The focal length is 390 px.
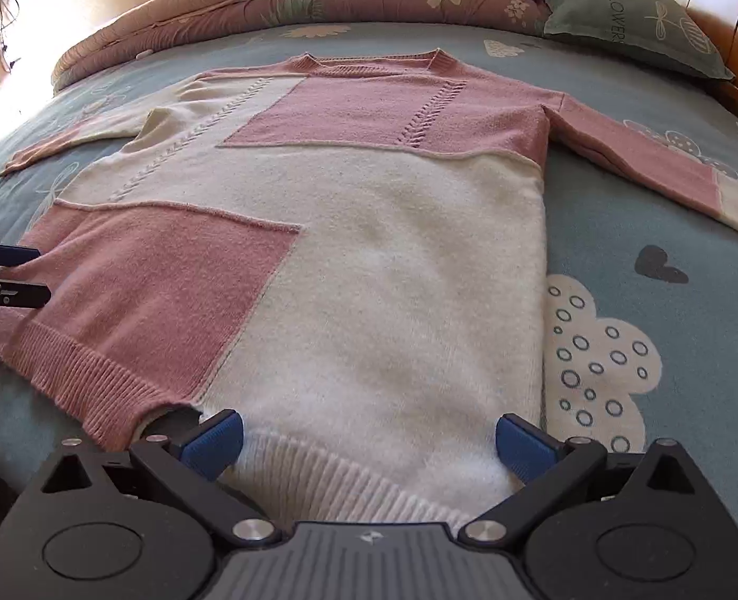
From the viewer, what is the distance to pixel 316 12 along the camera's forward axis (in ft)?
2.518

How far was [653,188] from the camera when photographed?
0.251 meters

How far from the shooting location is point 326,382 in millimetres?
163

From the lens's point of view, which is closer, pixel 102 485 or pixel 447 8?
pixel 102 485

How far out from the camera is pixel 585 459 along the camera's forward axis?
0.243 ft

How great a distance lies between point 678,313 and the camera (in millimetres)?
177

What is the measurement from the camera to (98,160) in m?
0.370

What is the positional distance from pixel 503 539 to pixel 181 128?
462 mm

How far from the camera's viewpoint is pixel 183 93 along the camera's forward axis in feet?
1.472

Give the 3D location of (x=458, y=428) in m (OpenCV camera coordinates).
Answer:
(0.035, 0.050, 0.145)

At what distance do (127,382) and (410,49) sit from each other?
0.592m

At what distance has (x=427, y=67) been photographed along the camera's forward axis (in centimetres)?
43.7

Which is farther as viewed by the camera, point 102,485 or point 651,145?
point 651,145

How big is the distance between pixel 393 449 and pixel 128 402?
127 mm

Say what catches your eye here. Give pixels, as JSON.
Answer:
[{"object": "grey-green pillow", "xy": [634, 18]}]

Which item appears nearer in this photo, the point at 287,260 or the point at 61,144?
the point at 287,260

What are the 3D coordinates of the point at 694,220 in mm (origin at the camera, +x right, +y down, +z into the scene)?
(259, -69, 230)

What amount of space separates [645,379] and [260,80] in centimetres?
52.8
